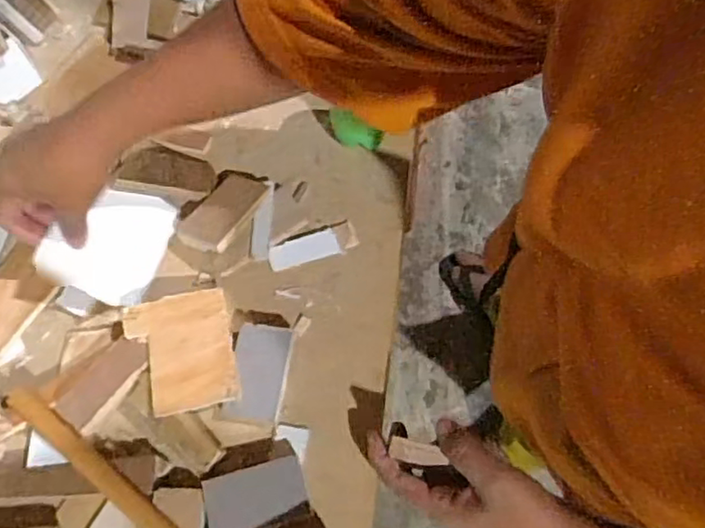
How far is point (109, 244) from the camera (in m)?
0.519
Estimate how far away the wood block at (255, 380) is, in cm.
50.3
